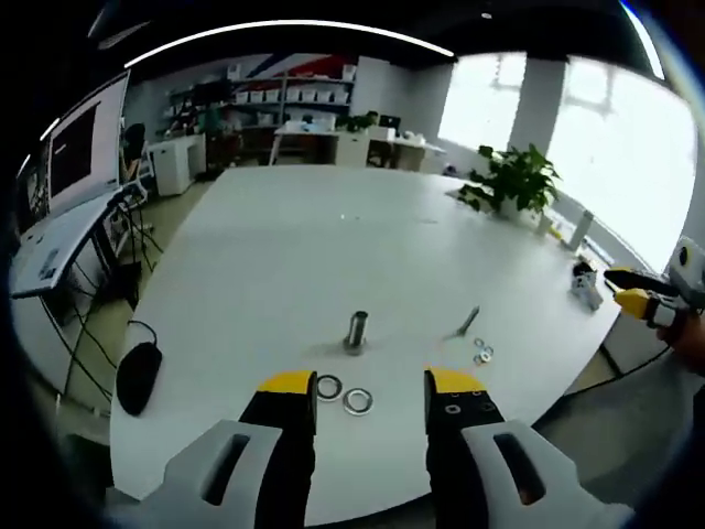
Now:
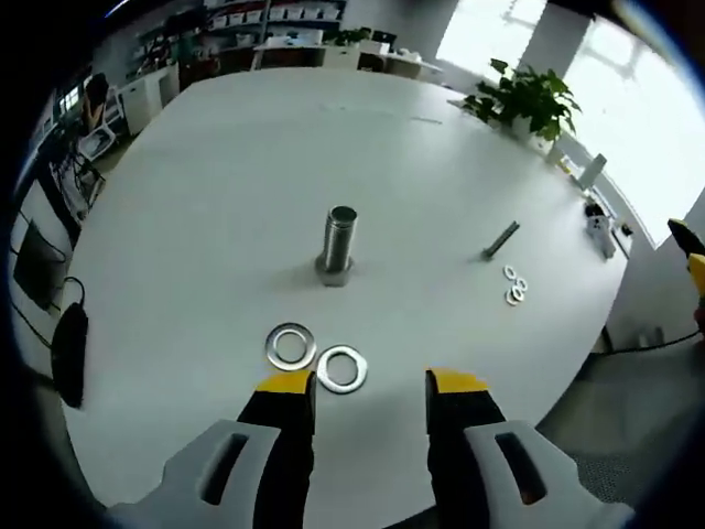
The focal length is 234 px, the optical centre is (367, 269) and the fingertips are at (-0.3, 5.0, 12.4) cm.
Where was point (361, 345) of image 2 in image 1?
[373, 389]
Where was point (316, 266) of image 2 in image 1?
[343, 343]
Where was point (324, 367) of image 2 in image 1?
[348, 400]
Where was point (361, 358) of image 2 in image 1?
[372, 397]
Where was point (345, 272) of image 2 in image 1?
[362, 347]
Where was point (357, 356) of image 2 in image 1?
[369, 396]
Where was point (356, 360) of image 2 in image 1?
[368, 398]
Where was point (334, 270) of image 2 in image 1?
[355, 345]
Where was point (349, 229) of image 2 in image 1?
[364, 323]
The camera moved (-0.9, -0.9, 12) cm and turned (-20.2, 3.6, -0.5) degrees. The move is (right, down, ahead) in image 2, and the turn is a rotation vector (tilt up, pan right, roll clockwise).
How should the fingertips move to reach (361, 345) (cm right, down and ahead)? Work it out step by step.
In image 1: (373, 389)
Lens distortion: too large to triangulate
Depth ≈ 16.4 cm
Right of the camera ≈ -0.4 cm
Down from the camera ≈ 5.5 cm
Offset = (right, down, depth) − fingertips = (-0.4, 5.5, 16.4) − (-0.3, 5.0, 12.4) = (-0.1, 0.5, 4.0) cm
Is that point where the fingertips would close? no
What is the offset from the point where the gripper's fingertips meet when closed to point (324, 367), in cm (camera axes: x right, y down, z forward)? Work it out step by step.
In image 1: (348, 400)
Lens distortion: too large to triangulate
Depth ≈ 14.9 cm
Right of the camera ≈ -3.0 cm
Down from the camera ≈ 6.7 cm
Offset = (right, down, depth) − fingertips = (-3.0, 6.7, 14.9) − (-0.3, 5.0, 12.4) = (-2.7, 1.7, 2.5) cm
Is that point where the fingertips would close? no
